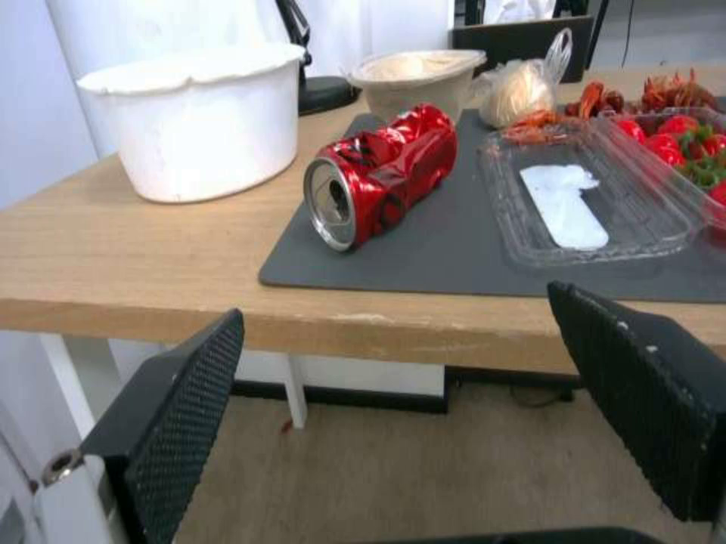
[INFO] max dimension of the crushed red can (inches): 5.5
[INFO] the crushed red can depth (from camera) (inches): 10.8
